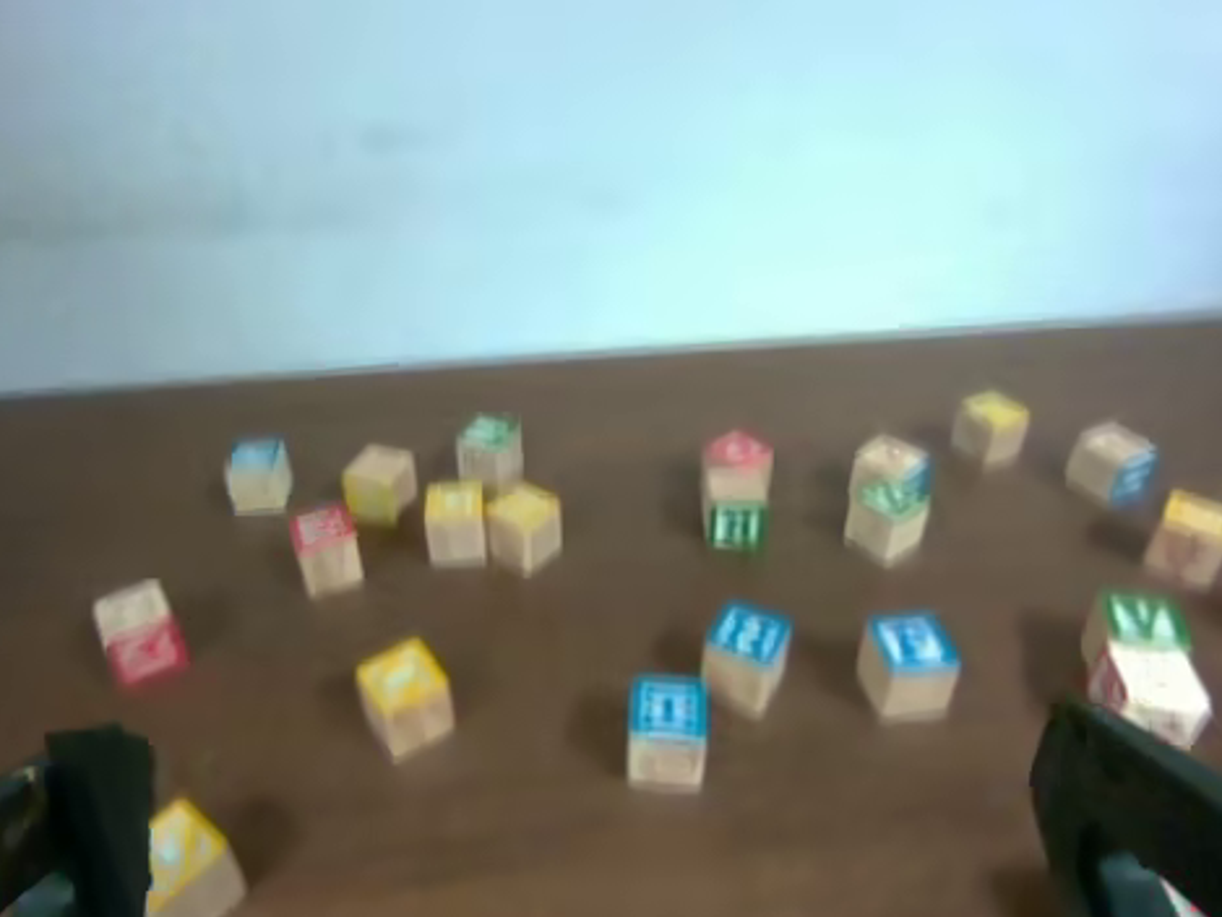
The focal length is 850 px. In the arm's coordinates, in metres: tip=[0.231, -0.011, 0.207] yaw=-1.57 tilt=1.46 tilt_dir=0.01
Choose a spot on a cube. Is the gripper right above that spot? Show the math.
Cube: at (665, 696)
Going straight down, the gripper lands: below the picture
Error right in the picture ≈ 0.037 m
Error up in the picture ≈ 0.177 m
Picture right, in the arm's axes = (cos(yaw), sin(yaw)) = (cos(-1.57), sin(-1.57)) = (0.001, -1.000)
Picture up, in the arm's axes = (-sin(yaw), cos(yaw)) = (1.000, 0.001)
Move = error right × picture right + error up × picture up = 0.037 × (0.001, -1.000) + 0.177 × (1.000, 0.001) = (0.177, -0.037) m
New position = tip + move = (0.231, -0.011) + (0.177, -0.037) = (0.408, -0.048) m
Distance to move = √(0.177² + (-0.037)²) = 0.181 m
Lined up (within 0.02 m)? 0.181 ≥ 0.02, so no
